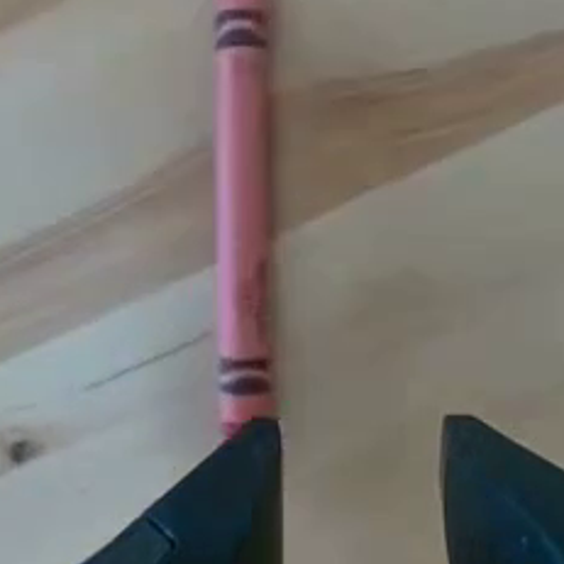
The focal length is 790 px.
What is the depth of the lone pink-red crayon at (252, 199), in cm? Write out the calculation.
Real size ≈ 1.1 cm
Opposite edges: (216, 200), (275, 199)
Size in the image = √((275 − 216)² + (200 − 199)²) = 59 px
Depth = focal length × real size ÷ size in the image = 790 × 1.1 ÷ 59 = 14.7 cm
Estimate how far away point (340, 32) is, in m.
0.140
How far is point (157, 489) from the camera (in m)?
0.151
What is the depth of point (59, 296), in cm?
15.1
